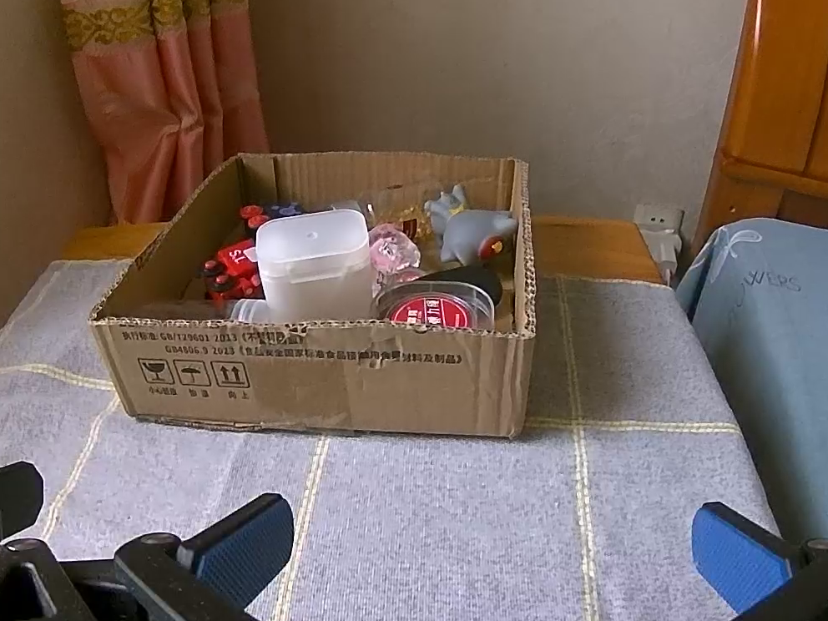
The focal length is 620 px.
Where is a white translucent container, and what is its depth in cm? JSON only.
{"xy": [314, 263], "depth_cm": 32.9}
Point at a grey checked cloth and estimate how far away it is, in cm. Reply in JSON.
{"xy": [546, 549], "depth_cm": 30.6}
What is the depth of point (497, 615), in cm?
27.6
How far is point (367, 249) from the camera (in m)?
0.339
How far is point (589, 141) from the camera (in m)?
0.982
